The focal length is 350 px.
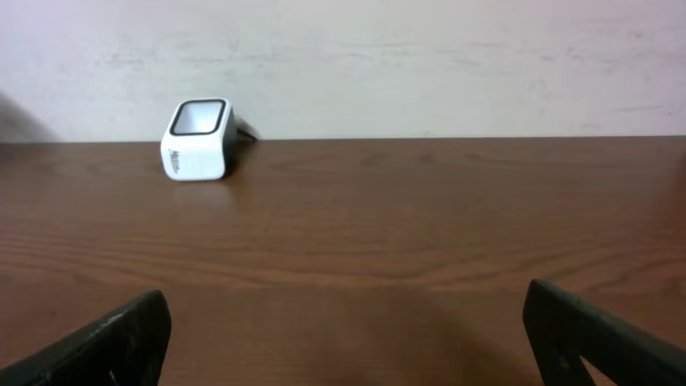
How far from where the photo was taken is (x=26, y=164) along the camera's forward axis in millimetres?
575

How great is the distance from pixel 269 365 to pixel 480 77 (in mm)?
501

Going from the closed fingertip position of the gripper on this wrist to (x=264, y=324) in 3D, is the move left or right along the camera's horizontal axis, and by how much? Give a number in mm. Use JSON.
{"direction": "left", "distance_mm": 63}

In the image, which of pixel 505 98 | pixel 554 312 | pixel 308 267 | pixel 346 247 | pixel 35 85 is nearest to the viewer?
pixel 554 312

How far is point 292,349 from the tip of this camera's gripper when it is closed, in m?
0.197

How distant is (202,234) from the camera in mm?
396

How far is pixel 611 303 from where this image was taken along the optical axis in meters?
0.289

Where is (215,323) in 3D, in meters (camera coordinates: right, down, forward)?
(-0.104, 0.111, 0.291)

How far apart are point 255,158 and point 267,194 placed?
118mm

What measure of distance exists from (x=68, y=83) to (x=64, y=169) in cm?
15.6

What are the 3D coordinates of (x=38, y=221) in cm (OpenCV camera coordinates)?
(-37.8, 3.7, 43.1)

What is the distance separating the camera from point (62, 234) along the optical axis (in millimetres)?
407

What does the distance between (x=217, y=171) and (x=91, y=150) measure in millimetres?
301

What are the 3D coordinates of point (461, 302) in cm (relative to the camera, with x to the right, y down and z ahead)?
(10.5, 9.6, 29.8)

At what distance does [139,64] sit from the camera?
0.564 metres

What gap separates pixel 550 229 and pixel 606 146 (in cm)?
28.3

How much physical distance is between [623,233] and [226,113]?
51.6cm

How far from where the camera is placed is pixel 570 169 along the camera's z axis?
486mm

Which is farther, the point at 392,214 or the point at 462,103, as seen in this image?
the point at 462,103

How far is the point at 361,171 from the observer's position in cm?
50.9

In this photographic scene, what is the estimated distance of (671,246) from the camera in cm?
34.6

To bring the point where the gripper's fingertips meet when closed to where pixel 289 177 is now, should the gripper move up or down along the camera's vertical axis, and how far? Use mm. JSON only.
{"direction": "up", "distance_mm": 55}

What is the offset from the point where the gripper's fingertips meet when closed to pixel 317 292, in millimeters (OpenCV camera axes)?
(-20, 56, 221)

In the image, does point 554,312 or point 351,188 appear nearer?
point 554,312

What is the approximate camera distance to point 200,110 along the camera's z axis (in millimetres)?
522

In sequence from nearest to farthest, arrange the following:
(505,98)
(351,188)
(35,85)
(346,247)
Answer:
(346,247)
(351,188)
(505,98)
(35,85)
